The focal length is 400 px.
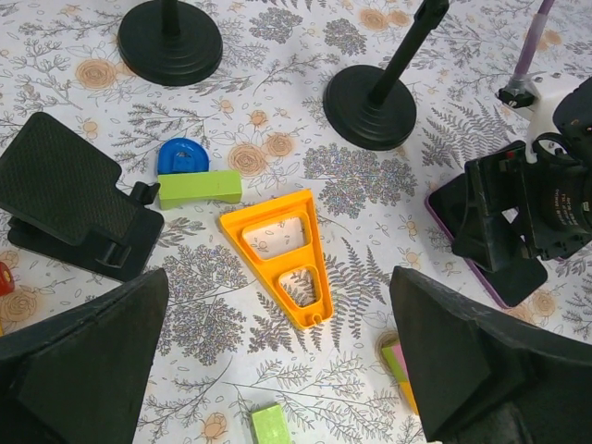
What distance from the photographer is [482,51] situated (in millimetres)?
568

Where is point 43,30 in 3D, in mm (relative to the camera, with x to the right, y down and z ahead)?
(-269, -203, 412)

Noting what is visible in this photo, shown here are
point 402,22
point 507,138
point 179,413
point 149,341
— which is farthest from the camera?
point 402,22

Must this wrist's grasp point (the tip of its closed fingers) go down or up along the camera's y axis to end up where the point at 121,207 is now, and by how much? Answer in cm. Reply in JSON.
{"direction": "up", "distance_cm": 3.1}

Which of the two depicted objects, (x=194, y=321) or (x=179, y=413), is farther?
(x=194, y=321)

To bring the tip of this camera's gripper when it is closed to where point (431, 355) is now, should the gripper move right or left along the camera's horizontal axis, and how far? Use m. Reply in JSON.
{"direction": "right", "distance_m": 0.044}

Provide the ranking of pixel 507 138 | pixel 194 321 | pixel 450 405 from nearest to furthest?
pixel 450 405 < pixel 194 321 < pixel 507 138

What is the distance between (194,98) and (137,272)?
198 millimetres

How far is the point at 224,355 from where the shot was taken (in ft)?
1.104

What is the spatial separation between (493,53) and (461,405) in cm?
60.7

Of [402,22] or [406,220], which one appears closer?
[406,220]

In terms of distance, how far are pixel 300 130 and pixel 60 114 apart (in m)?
0.243

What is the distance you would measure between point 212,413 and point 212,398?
0.039ft

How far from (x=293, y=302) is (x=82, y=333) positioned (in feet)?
0.900

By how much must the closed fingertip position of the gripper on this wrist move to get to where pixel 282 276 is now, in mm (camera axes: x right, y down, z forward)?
(-6, 29, 211)

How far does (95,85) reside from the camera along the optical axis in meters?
0.403

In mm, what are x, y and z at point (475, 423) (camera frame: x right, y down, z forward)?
(38, 43, 85)

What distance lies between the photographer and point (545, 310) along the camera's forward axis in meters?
0.431

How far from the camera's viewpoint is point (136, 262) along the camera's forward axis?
342 mm

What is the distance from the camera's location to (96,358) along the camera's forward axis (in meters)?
0.091

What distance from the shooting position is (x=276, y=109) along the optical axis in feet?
1.460

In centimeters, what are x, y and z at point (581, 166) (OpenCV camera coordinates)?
(21.8, -4.2, 30.8)

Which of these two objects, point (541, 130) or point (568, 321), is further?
point (568, 321)

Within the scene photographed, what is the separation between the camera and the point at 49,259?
331mm

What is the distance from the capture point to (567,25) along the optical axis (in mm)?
640

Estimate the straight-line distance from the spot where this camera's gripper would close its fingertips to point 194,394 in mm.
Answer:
223

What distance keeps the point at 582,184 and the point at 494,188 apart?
61 mm
